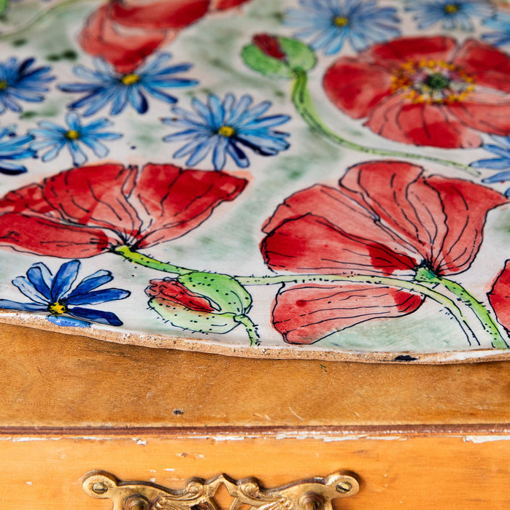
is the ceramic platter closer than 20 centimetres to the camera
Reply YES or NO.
NO
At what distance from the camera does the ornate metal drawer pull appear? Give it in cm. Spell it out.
forty-one centimetres
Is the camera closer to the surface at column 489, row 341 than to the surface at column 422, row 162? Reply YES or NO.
YES
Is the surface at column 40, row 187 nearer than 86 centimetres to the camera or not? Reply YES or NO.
YES
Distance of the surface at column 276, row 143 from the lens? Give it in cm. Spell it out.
forty-nine centimetres
